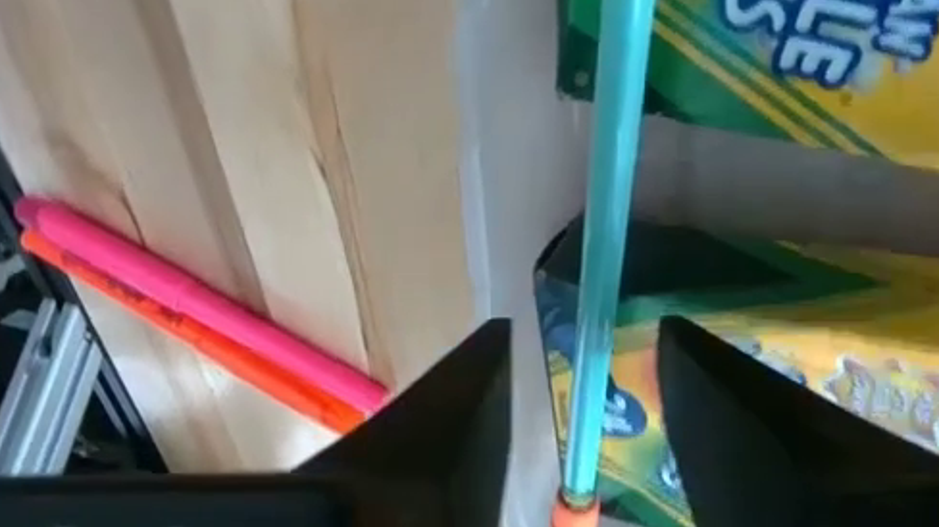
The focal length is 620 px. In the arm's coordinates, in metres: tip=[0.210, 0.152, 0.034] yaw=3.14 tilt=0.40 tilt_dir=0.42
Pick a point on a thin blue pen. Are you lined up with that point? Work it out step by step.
Thin blue pen: at (601, 177)
Going straight down, the gripper lands at: (593, 340)
Offset right in the picture ≈ 0.000 m
Offset up in the picture ≈ 0.031 m
Picture right, in the arm's axes = (cos(yaw), sin(yaw)) = (cos(3.14), sin(3.14)) = (-1.000, 0.002)
Picture up, in the arm's axes = (-sin(yaw), cos(yaw)) = (-0.002, -1.000)
Move = offset right * picture right + offset up * picture up = 0.000 * (-1.000, 0.002) + 0.031 * (-0.002, -1.000) = (0.000, -0.031) m
Goal = tip + move = (0.210, 0.152) + (0.000, -0.031) = (0.210, 0.121) m
Distance to move = sqrt(0.000^2 + (-0.031)^2) = 0.031 m
Lined up (within 0.02 m)? 0.031 >= 0.02, so no
